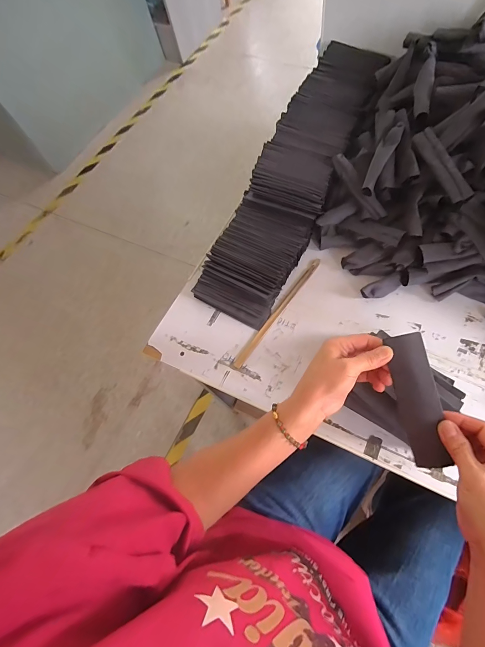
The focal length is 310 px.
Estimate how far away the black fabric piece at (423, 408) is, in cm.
36.3
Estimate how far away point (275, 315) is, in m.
0.598
